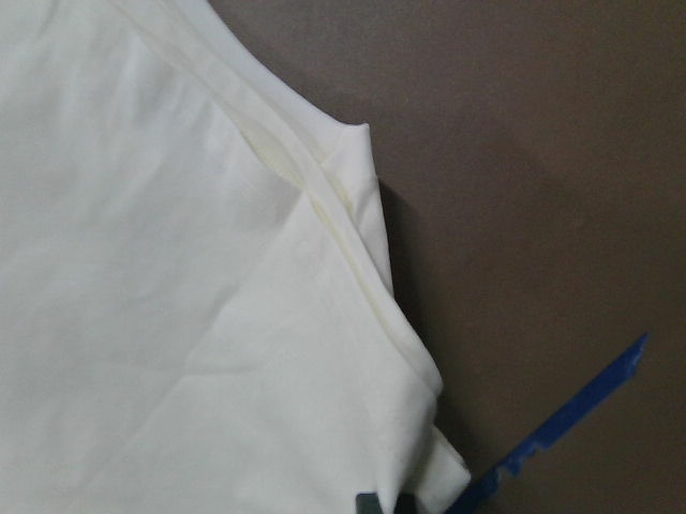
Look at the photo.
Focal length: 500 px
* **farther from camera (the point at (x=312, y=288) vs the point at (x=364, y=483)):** point at (x=312, y=288)
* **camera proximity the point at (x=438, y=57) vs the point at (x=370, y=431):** point at (x=370, y=431)
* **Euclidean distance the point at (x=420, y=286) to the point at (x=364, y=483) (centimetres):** 9.0
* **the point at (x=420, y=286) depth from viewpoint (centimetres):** 22.1
